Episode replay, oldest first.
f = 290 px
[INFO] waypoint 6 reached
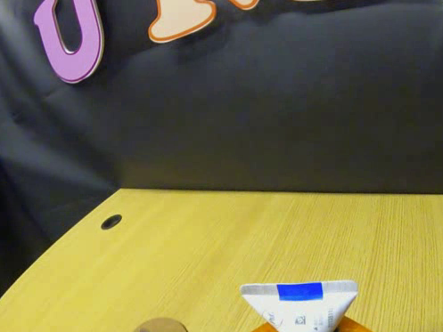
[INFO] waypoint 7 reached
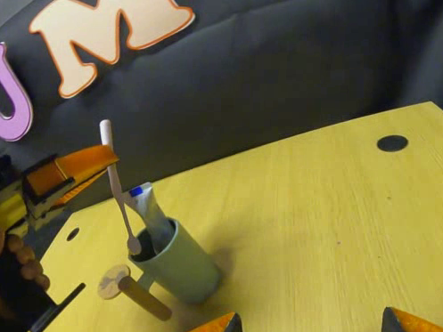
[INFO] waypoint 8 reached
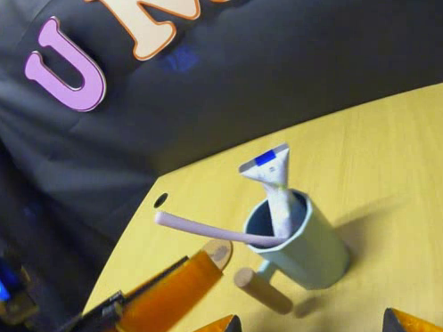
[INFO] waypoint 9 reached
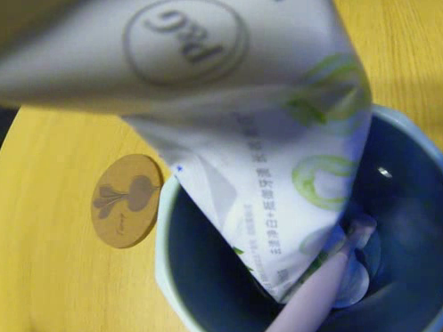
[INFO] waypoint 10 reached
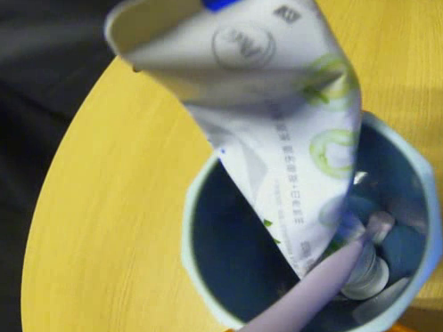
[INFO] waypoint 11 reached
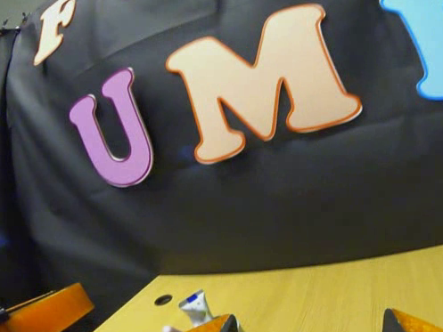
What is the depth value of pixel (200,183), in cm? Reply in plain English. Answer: 65.5 cm.
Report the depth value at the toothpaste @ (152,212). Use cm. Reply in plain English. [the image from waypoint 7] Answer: I'd say 31.9 cm.
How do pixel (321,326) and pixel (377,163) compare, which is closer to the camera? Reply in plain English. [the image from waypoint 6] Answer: Pixel (321,326), it seems.
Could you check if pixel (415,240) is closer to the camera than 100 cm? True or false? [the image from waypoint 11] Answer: true
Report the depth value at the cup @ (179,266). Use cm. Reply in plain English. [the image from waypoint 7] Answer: It's 30.8 cm away.
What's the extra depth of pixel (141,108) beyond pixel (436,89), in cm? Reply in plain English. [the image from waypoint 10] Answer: Around 14.8 cm, I think.
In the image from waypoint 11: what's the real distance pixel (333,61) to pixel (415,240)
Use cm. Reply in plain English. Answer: Straight line: 46.1 cm.
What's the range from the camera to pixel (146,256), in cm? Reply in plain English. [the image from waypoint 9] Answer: It's about 20.1 cm away.
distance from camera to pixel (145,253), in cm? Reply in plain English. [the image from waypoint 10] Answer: Maybe 21.5 cm.
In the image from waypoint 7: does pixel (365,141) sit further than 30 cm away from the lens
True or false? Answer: true
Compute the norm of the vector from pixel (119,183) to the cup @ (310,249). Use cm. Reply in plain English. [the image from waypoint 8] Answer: It comes to 81.7 cm.
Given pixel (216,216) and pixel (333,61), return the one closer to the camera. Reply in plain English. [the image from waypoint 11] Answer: It's pixel (333,61).
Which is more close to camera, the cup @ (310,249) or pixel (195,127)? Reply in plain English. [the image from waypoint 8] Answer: The cup @ (310,249) is closer.
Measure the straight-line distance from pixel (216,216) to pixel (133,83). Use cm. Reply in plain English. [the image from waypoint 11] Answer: 41.6 cm
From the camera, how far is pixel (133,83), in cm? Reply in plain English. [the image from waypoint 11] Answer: 65.5 cm, roughly.
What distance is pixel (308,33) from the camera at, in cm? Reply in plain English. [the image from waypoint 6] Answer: About 33.6 cm from the camera.
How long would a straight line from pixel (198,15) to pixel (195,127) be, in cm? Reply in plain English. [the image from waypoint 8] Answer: Estimated: 30.2 cm.
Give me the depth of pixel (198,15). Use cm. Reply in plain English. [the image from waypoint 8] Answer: About 49.8 cm.
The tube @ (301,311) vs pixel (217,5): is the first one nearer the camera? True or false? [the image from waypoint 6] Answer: true
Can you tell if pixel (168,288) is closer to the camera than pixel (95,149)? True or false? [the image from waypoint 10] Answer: true
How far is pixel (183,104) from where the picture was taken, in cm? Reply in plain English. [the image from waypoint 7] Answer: 61.7 cm, roughly.
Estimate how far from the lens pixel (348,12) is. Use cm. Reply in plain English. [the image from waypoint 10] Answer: About 23.7 cm from the camera.
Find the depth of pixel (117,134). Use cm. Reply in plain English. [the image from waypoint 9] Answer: Its depth is about 27.0 cm.
